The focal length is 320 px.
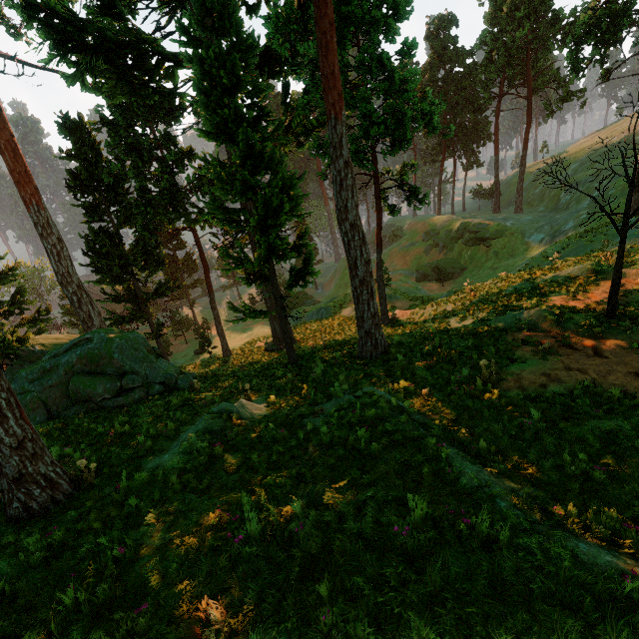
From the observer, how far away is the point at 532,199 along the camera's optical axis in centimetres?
5459

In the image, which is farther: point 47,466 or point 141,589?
point 47,466

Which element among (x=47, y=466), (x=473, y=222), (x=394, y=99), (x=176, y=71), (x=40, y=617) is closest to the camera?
(x=40, y=617)

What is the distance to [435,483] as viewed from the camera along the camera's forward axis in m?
4.60

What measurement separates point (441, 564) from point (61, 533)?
5.87m

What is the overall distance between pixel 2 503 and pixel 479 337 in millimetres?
14138

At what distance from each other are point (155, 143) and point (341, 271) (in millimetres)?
40600

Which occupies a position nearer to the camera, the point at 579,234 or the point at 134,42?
the point at 134,42

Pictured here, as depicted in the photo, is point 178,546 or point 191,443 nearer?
point 178,546

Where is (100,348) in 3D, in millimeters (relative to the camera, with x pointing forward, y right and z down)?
(15391, -10557, 1419)

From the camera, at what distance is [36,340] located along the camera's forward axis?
23.1 m

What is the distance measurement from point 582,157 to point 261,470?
70199 millimetres

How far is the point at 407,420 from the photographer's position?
21.2 ft

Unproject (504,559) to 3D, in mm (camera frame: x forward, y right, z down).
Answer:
(3316, 1922, 2492)

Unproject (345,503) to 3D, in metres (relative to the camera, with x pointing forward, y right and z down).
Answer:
(4.29, 0.35, 2.47)

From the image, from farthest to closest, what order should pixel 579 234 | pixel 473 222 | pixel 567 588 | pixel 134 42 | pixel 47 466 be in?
pixel 473 222 > pixel 579 234 > pixel 134 42 > pixel 47 466 > pixel 567 588

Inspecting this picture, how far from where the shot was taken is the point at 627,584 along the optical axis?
9.74 feet

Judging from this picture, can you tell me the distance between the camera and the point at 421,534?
3543 millimetres

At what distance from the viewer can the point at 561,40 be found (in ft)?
129

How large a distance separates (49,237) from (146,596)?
27354mm

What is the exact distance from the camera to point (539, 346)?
1011 centimetres

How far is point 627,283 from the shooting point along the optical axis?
12875 mm

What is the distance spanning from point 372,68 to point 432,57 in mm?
45586
